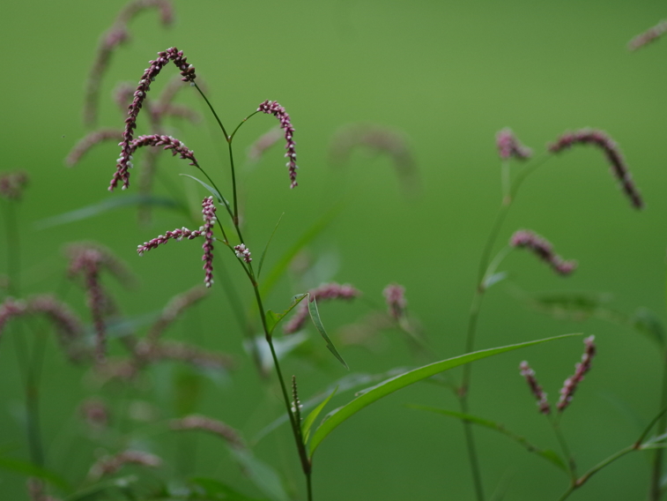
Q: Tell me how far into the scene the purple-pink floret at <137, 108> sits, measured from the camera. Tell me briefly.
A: That's 323 mm.
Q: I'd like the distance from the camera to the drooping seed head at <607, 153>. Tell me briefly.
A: Its depth is about 445 mm.
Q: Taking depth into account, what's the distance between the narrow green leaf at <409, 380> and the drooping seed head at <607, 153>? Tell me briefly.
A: ~144 mm
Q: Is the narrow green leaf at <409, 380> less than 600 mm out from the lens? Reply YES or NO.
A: YES
